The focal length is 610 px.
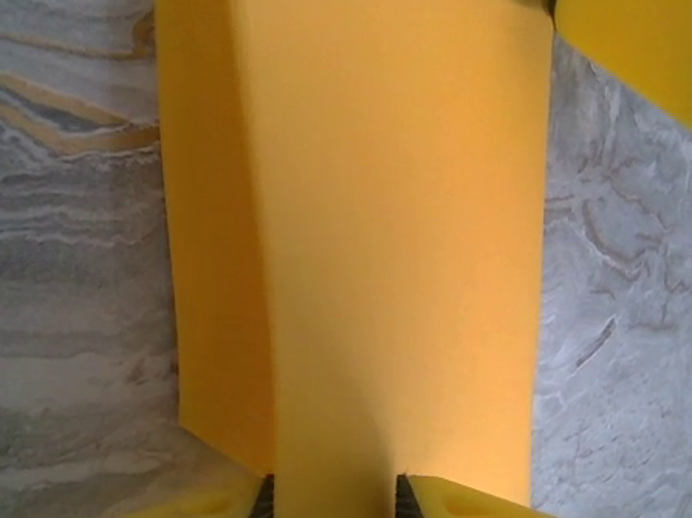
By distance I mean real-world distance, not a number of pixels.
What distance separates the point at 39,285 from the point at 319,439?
4.8cm

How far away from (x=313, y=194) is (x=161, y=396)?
0.038 metres

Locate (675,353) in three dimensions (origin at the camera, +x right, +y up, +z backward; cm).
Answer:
(13.2, -3.8, -24.5)

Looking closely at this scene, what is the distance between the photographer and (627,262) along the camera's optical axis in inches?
7.58

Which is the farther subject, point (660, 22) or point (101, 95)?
point (660, 22)

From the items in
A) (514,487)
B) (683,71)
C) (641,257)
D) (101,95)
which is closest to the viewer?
(101,95)

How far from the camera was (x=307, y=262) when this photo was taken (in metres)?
0.092

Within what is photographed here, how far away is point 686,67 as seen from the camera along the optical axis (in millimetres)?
96

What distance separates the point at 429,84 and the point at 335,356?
1.98 inches

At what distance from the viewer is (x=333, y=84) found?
0.092m

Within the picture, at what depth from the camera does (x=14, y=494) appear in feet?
0.249

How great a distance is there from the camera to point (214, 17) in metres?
0.078

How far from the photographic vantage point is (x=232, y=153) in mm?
83

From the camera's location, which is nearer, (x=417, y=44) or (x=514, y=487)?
(x=417, y=44)

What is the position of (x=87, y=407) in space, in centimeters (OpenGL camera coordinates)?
(-3.5, -2.0, -8.1)

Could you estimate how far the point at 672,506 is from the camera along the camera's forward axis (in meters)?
0.290

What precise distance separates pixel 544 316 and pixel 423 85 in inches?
3.24

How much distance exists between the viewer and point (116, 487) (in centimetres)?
8.6

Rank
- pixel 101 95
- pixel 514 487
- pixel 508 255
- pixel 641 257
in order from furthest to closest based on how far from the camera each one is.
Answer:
pixel 641 257, pixel 514 487, pixel 508 255, pixel 101 95

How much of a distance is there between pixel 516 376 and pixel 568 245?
1.55 inches

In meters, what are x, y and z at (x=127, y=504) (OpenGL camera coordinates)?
(-0.033, -0.037, -0.088)
